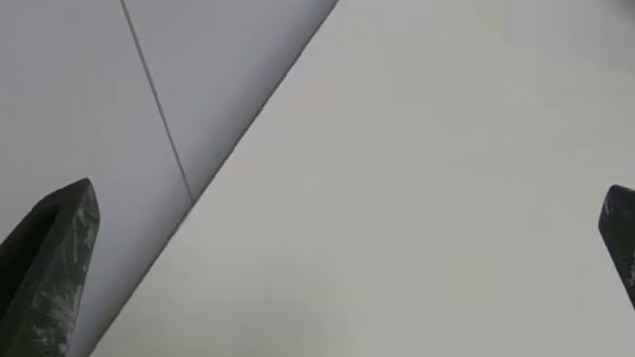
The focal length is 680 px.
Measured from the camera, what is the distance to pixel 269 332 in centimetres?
34.7

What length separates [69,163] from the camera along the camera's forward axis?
31.4cm

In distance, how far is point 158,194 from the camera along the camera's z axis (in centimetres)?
39.0

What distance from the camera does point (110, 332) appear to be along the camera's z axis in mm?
352

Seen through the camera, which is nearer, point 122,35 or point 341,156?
point 122,35

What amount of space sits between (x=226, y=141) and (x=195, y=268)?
0.342 feet

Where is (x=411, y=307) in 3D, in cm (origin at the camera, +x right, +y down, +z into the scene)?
(4.9, 6.7, 35.0)

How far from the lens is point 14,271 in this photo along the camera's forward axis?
0.324ft

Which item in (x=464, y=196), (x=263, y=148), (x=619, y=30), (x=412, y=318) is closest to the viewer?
(x=412, y=318)

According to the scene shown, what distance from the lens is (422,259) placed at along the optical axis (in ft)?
1.208

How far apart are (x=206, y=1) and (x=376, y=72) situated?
13.2 centimetres

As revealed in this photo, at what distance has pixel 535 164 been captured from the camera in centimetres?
40.3

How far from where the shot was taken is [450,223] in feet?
1.249

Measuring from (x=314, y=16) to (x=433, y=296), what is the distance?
0.244m

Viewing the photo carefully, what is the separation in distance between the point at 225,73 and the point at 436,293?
18.3cm

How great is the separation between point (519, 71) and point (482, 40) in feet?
0.122

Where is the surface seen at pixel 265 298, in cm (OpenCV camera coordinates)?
(-2.8, 6.4, 35.9)

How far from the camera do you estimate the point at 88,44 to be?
0.989 ft

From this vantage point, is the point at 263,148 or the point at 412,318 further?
the point at 263,148

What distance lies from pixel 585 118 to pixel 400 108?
0.113 metres

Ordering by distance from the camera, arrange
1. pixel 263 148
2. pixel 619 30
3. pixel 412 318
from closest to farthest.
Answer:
pixel 412 318 < pixel 263 148 < pixel 619 30

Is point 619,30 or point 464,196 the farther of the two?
point 619,30

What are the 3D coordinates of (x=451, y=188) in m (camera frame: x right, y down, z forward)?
(0.077, 0.006, 0.396)
